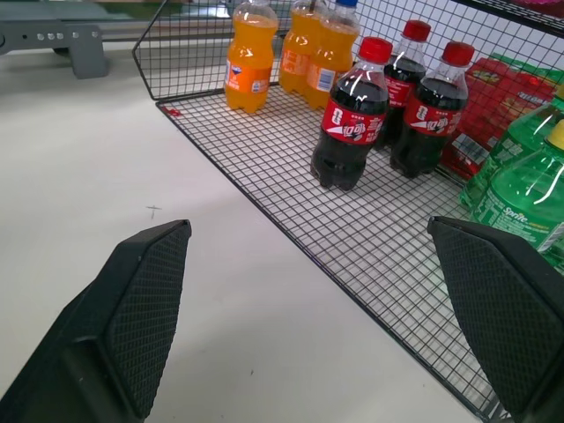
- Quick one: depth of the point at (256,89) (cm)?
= 47
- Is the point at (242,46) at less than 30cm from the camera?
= No.
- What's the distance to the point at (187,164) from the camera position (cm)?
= 39
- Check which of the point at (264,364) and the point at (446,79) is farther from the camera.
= point at (446,79)
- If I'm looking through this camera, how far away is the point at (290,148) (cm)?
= 45
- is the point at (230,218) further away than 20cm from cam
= Yes.
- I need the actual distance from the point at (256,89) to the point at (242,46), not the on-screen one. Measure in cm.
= 6
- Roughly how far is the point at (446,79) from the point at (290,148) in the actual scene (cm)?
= 20
